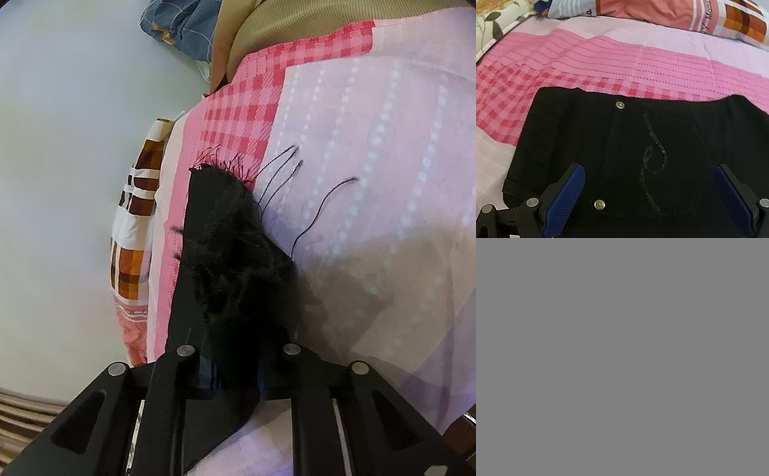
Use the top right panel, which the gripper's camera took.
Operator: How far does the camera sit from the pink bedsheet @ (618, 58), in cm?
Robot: 32.7 cm
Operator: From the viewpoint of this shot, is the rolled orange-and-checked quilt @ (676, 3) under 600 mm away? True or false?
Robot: true
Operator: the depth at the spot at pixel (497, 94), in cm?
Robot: 24.4 cm
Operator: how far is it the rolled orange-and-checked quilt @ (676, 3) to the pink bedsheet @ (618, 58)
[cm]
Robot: 26.5 cm
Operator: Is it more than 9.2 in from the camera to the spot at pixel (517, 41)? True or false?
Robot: true
